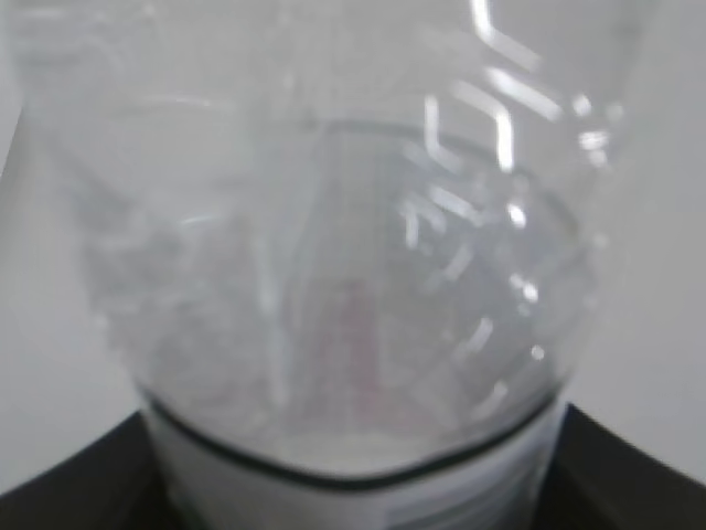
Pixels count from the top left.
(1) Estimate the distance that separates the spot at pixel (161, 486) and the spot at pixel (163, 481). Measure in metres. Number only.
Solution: 0.001
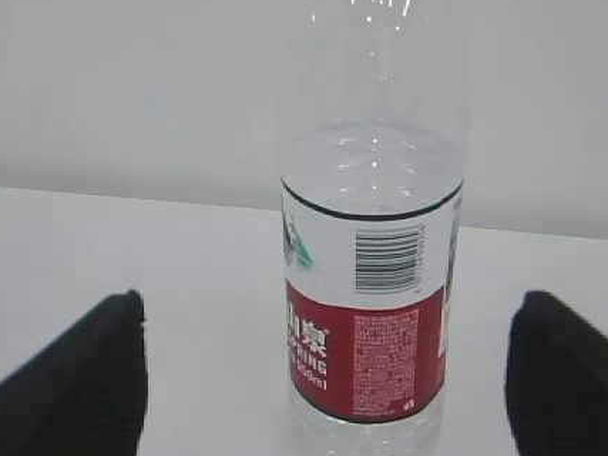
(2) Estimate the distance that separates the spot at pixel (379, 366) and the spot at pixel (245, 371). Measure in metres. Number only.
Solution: 0.103
